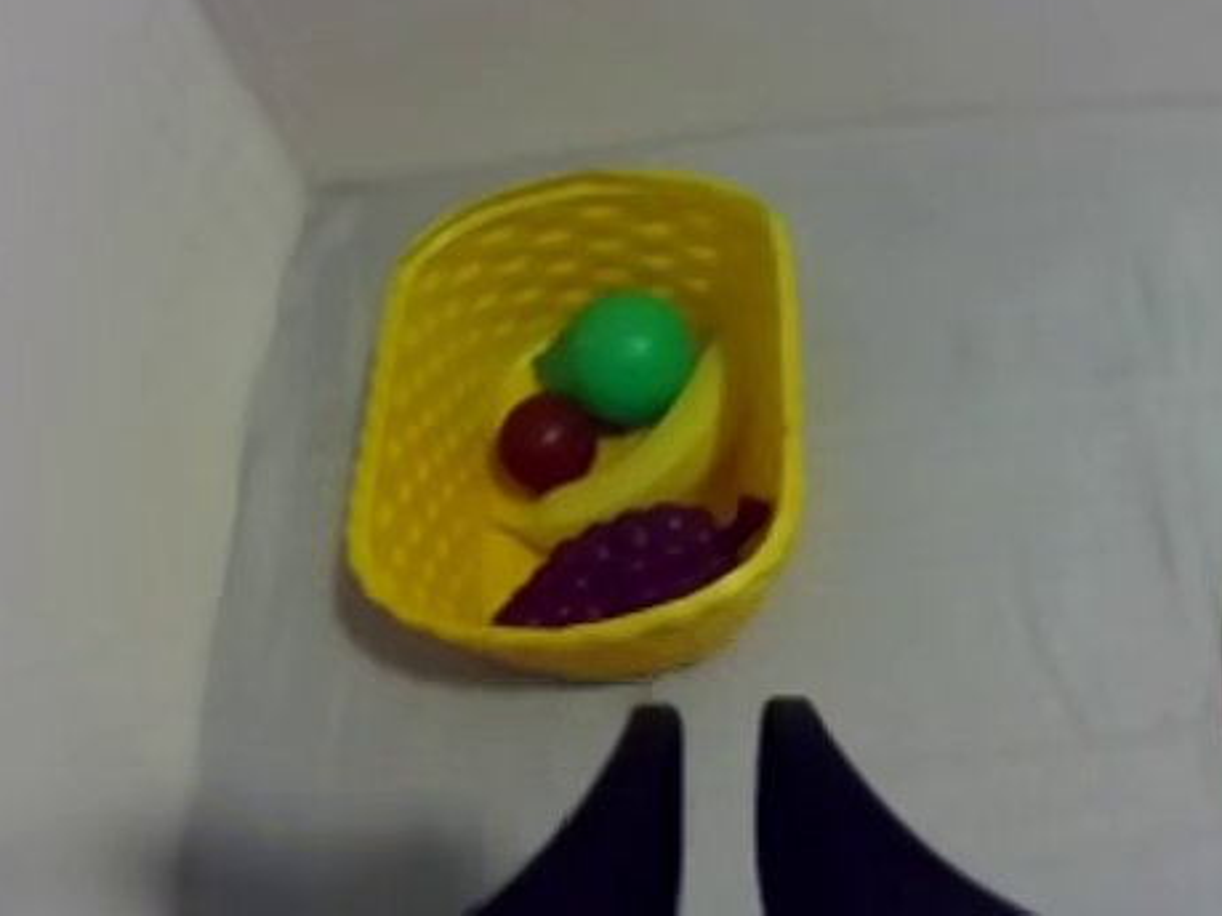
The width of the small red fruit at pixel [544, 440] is 4.8 centimetres.
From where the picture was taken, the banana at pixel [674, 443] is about 49.5 centimetres away.
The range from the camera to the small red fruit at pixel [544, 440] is 50.4 centimetres.
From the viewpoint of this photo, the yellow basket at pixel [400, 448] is 46.9 centimetres away.
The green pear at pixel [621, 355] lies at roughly 50.2 centimetres from the camera.
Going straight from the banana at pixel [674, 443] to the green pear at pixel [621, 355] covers 5.1 centimetres.
